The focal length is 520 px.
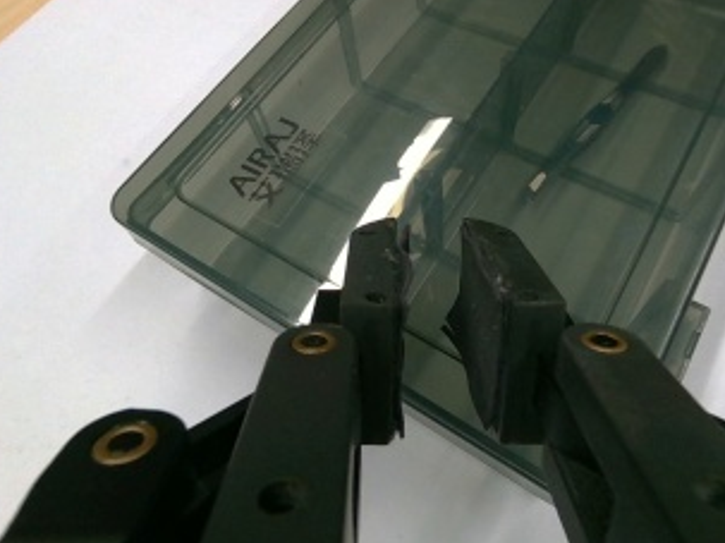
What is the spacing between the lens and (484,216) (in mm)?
169

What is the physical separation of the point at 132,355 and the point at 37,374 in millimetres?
32

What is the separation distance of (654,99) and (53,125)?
23.7 centimetres

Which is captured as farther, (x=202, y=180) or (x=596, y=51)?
(x=596, y=51)

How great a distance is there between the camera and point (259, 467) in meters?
0.054

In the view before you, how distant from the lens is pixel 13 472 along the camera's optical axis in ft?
0.525

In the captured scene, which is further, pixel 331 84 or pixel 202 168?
pixel 331 84

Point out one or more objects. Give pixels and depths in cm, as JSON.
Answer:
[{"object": "box", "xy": [486, 123], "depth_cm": 18.2}]

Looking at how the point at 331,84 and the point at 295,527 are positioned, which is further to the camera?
the point at 331,84

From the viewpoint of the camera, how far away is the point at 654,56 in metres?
0.187

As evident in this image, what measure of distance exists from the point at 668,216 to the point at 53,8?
287 millimetres

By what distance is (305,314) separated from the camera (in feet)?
0.539

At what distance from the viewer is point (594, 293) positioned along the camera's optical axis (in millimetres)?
153

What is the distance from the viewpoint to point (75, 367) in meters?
0.172

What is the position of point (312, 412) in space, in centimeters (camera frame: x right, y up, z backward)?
(-0.6, -1.6, -6.1)

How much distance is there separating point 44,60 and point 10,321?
12.9cm

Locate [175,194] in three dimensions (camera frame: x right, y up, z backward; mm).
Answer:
(-53, 22, -153)

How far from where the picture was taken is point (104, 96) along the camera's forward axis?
0.739 ft
